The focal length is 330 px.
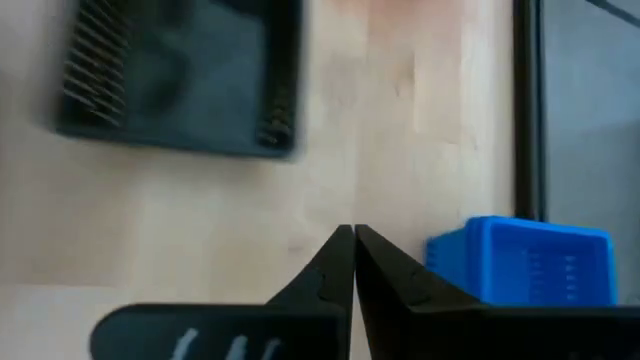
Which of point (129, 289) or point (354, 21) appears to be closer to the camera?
point (129, 289)

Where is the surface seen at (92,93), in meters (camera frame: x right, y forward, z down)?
(-0.114, 0.160, -0.044)

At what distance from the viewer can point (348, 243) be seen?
88mm

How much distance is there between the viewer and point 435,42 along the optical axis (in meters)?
0.282

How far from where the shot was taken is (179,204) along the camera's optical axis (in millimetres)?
195

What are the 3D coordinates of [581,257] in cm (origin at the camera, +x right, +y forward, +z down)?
(18.4, 22.7, 5.3)

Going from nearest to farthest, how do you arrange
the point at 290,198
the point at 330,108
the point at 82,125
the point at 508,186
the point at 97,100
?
the point at 82,125, the point at 97,100, the point at 290,198, the point at 330,108, the point at 508,186

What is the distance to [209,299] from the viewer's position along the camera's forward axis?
0.633ft

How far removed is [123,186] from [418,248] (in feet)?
0.666

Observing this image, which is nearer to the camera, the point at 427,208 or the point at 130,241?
the point at 130,241

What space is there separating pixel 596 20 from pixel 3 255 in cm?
62.2

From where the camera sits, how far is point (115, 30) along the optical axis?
0.595 ft

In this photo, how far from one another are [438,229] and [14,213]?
0.267m

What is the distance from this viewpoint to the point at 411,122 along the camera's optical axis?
261 millimetres

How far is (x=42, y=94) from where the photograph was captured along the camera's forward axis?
0.587 ft

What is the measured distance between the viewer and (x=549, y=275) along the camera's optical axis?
24.5 cm

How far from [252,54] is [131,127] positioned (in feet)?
0.295
